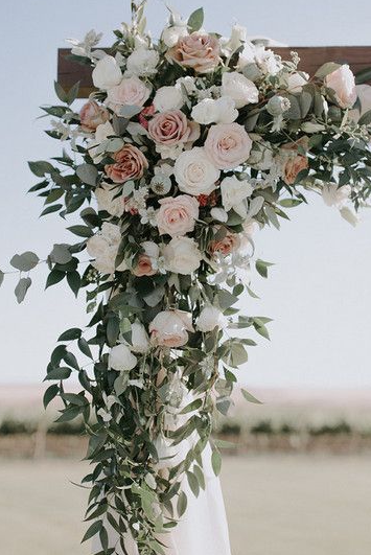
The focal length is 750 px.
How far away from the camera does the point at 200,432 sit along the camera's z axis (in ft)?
5.58

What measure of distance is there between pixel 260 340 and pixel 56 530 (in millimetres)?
6363

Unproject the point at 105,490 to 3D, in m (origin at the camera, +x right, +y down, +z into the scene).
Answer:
(-0.17, 0.46, 1.64)

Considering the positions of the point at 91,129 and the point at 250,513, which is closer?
the point at 91,129

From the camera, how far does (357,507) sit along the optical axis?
328 inches

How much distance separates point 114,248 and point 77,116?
1.18 feet

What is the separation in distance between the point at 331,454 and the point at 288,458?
0.50m

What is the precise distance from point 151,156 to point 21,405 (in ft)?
22.7

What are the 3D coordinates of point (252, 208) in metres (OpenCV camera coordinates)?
(0.15, -0.16, 1.70)

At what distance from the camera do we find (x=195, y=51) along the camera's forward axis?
1.68 m

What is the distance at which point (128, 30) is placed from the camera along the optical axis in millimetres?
1779

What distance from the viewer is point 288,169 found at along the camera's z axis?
68.2 inches

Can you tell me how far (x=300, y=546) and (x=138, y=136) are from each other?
21.5 ft

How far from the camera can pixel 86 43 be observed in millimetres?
1784

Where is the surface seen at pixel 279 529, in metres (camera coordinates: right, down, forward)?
(0.95, 2.55, 7.73)

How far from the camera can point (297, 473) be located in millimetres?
8622

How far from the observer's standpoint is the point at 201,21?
1754mm

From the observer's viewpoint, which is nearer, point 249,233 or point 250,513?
point 249,233

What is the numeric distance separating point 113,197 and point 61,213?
0.46 ft

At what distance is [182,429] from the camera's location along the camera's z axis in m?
1.69

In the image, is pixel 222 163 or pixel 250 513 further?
pixel 250 513
